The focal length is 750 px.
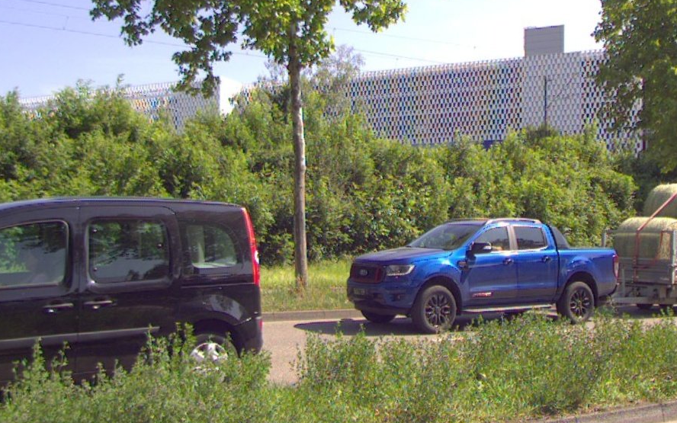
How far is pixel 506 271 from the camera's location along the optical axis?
12650 millimetres

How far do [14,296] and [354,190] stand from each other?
2355 centimetres

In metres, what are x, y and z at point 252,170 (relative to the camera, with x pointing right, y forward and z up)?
(-3.42, 30.31, 1.59)

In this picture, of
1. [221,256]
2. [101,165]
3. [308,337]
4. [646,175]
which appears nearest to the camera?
[308,337]

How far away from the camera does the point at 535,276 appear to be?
1292 centimetres

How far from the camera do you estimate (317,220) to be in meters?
28.2

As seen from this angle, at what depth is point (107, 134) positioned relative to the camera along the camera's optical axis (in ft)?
94.8

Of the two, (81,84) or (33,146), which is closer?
(33,146)

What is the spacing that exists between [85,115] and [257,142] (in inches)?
319

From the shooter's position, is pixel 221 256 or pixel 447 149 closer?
pixel 221 256

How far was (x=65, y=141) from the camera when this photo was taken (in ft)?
90.9

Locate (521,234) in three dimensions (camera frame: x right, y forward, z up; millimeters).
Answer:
(3286, 13429, -400)

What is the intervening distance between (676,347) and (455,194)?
26.3 metres

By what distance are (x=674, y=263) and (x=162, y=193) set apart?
15883 mm

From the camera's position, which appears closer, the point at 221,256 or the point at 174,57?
the point at 221,256

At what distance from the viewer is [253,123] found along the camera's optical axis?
114ft

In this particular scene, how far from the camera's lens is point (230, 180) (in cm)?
2595

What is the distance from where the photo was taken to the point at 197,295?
6.97 metres

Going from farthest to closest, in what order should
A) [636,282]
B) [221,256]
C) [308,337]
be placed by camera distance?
[636,282] → [221,256] → [308,337]

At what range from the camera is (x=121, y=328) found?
21.5 ft

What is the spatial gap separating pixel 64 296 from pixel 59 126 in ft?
81.2

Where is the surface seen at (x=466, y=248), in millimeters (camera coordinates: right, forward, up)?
(2117, 12378, -585)

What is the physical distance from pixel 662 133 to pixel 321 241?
1252cm
